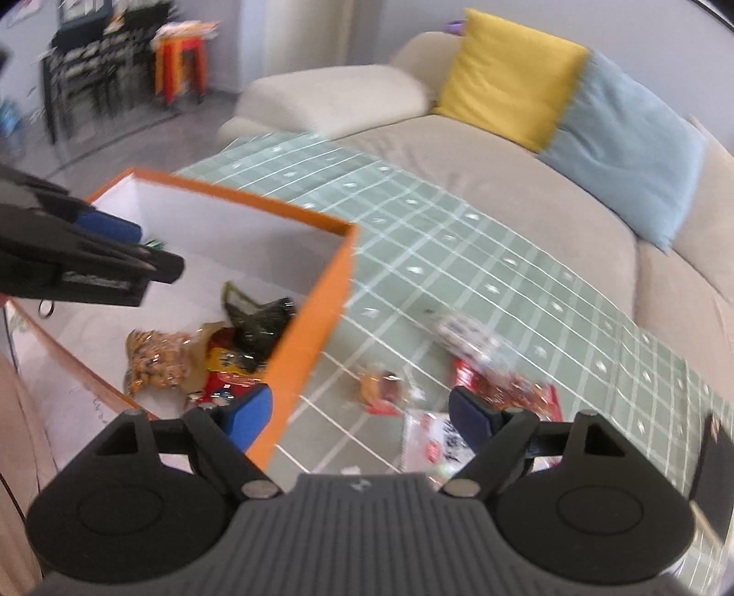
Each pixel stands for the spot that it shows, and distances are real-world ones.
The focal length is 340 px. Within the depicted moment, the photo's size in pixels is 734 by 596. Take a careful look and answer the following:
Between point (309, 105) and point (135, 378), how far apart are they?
69.2 centimetres

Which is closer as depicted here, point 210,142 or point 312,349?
point 312,349

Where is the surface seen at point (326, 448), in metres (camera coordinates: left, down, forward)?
(0.031, 0.118, 0.275)

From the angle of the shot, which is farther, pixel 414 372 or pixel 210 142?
pixel 210 142

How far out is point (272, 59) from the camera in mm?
1844

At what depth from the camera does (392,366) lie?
1.107ft

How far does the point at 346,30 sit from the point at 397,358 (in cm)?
292.2

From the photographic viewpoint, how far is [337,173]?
22.39 inches

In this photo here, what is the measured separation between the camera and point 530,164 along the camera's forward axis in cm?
73.2

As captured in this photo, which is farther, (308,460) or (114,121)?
(114,121)

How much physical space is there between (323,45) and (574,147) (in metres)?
2.34

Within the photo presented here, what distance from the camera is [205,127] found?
5.317ft

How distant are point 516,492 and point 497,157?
827 mm

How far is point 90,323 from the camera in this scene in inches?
12.01

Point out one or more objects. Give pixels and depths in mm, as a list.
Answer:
- cloth [459, 239]: 496 mm
- red packet [225, 372]: 276 mm
- dark green packet [259, 321]: 297 mm
- orange-rimmed white box [317, 298]: 236 mm

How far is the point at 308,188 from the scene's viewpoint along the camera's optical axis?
52.4 centimetres

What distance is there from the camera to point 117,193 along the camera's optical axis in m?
0.31

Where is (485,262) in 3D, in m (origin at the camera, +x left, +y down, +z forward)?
(-0.177, -0.067, 0.470)
